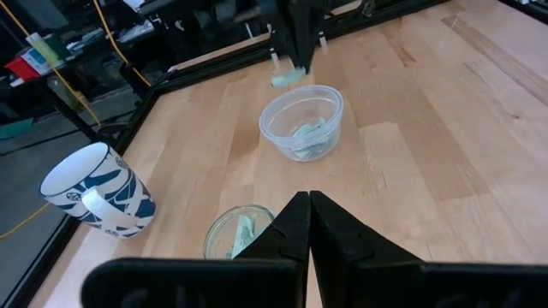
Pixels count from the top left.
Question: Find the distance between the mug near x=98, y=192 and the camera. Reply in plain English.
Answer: It's about 11.2 inches away.

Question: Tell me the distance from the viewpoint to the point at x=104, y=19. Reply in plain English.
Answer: Around 69.3 inches.

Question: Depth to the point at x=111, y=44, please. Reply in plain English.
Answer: It's 71.0 inches away.

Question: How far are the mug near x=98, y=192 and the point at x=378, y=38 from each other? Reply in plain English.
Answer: About 19.9 inches, straight-line.

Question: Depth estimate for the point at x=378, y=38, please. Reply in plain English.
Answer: The depth is 20.0 inches.

